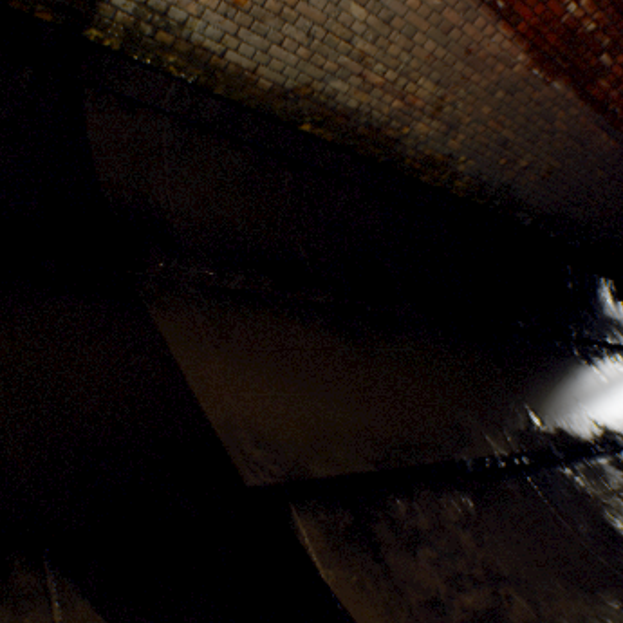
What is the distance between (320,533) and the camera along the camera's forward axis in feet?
9.59

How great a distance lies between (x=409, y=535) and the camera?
332 cm

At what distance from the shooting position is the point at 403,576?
304 centimetres

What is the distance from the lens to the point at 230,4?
159 inches

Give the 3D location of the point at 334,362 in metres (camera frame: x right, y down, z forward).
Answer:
(0.15, 0.37, 4.33)

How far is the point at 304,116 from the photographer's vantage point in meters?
5.13

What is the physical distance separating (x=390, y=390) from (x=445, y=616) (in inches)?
71.7

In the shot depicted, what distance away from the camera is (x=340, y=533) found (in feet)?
9.87

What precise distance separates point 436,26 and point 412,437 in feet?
11.3

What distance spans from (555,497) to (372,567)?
2339 millimetres

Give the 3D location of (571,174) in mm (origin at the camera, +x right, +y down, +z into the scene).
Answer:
(3346, -1798, 7834)

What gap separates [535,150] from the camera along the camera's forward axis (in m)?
7.07

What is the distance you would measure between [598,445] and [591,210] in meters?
3.96

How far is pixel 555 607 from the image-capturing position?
3.47 metres

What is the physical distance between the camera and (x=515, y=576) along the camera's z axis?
3580 millimetres

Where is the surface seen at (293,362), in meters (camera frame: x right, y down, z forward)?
(-0.14, 0.35, 4.01)

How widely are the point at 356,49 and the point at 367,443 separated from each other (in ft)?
10.5

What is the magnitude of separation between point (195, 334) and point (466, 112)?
4001mm
